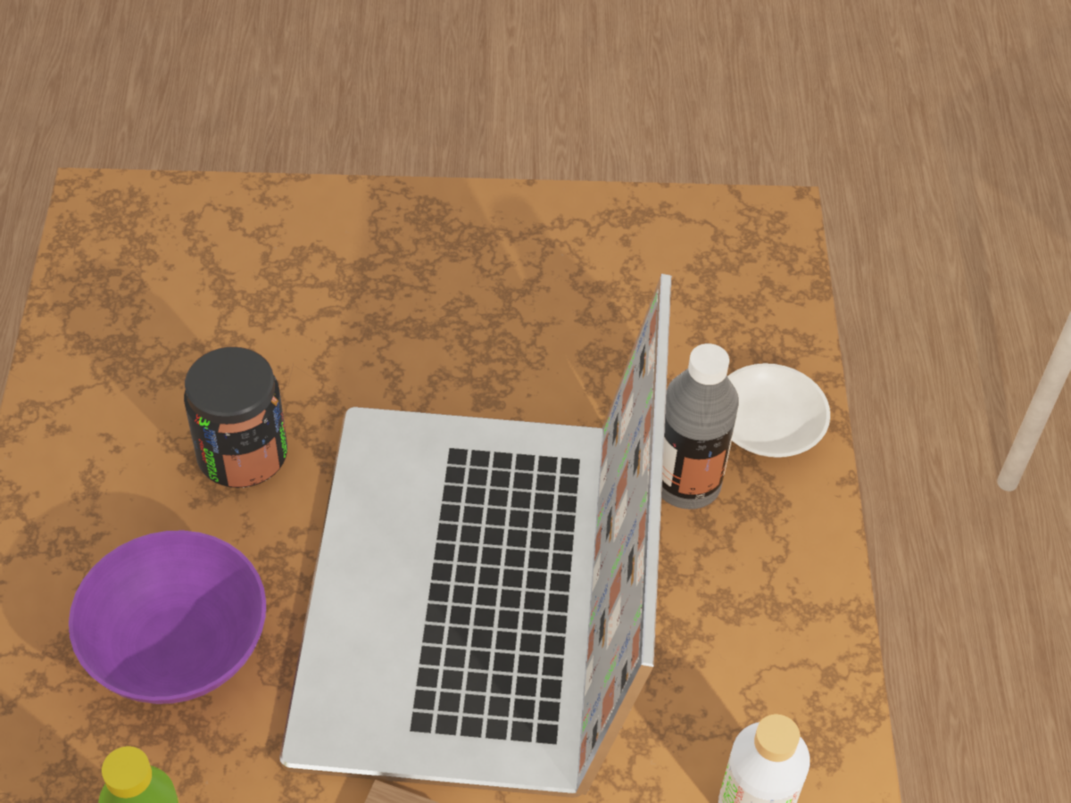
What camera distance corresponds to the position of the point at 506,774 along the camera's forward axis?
1266mm

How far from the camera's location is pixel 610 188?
1650mm

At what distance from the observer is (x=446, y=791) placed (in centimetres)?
126.9

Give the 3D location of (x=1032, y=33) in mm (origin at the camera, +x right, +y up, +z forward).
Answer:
(849, 629, 2920)

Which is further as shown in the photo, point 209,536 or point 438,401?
point 438,401

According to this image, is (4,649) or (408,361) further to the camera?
(408,361)

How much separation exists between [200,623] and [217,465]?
13.4cm

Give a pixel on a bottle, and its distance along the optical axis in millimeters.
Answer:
[766, 764], 1182 millimeters

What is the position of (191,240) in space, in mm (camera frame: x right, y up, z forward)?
(-321, 150, 1592)

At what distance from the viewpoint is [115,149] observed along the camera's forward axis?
105.57 inches

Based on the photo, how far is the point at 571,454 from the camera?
1443 mm

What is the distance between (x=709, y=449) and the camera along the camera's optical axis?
136.1cm

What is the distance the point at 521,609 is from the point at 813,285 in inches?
17.64

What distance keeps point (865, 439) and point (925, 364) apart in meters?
0.17

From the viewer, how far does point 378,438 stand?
4.747ft

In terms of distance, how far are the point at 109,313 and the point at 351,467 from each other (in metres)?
0.29

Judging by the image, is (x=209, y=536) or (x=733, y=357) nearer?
(x=209, y=536)

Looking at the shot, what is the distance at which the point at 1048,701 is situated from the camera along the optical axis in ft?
7.05
